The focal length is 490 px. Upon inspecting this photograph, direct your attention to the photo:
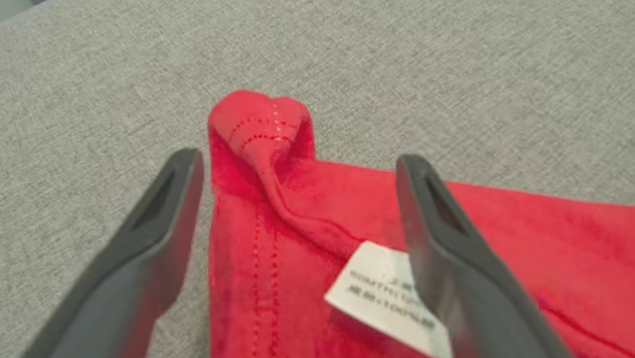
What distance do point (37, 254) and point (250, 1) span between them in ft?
0.408

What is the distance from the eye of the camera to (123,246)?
79 millimetres

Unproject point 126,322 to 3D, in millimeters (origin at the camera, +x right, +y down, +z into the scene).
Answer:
(-28, 21, 71)

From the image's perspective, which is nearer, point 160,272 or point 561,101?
point 160,272

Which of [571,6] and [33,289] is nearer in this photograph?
[33,289]

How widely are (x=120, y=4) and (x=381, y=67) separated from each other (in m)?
0.117

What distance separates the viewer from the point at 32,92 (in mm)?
176

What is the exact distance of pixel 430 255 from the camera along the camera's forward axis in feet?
0.291

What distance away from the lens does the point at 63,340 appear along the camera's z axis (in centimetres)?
6.5

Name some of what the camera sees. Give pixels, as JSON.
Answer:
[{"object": "white label", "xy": [390, 298]}]

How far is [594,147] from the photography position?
0.155 m

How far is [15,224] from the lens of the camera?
0.148m

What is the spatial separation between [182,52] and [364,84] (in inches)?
2.84

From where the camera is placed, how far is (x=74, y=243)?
14.5 centimetres

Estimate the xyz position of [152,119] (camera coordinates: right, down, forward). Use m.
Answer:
(-0.058, -0.021, 0.169)

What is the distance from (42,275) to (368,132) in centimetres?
10.9

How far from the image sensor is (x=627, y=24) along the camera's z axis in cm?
17.9

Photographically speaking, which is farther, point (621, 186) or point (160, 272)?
point (621, 186)
